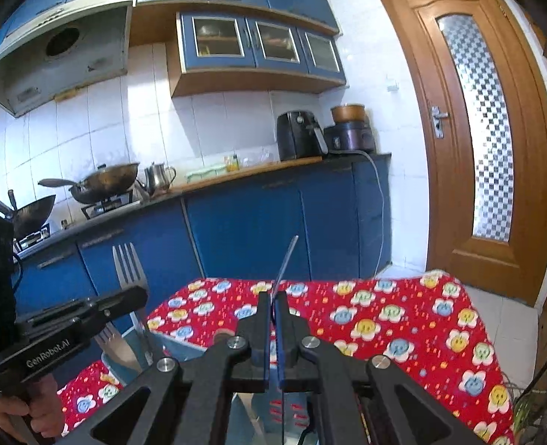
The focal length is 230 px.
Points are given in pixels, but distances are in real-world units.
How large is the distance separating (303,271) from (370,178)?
26.42 inches

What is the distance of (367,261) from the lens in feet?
4.271

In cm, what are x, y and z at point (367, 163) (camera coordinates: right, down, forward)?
(53.0, -34.0, 118.0)

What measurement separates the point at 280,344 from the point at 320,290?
1.059ft

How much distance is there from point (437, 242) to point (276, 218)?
40.39 inches

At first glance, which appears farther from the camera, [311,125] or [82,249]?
[311,125]

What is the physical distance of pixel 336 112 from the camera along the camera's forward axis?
4.144 ft

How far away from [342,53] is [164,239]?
1620 mm

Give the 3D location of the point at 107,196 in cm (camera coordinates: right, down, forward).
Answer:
(-64.3, -11.3, 71.2)

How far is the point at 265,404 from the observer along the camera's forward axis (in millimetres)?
142

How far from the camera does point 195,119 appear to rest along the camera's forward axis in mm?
1127

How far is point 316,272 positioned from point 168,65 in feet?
4.465

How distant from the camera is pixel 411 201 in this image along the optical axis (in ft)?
4.083

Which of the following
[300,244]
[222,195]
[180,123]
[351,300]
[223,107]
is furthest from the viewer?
[223,107]

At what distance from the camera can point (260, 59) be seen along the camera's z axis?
37.69 inches

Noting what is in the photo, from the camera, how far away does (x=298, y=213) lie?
947 mm

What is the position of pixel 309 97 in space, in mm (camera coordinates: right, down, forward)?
(270, -951, 1530)

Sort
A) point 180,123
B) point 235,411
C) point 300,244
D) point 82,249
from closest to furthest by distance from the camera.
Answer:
point 235,411, point 82,249, point 300,244, point 180,123

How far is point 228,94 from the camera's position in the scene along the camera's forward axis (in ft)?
3.955

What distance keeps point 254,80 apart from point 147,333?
1.310 metres

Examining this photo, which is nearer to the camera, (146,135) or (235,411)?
(235,411)

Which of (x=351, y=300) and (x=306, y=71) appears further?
(x=306, y=71)

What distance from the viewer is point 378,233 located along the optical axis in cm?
133.2
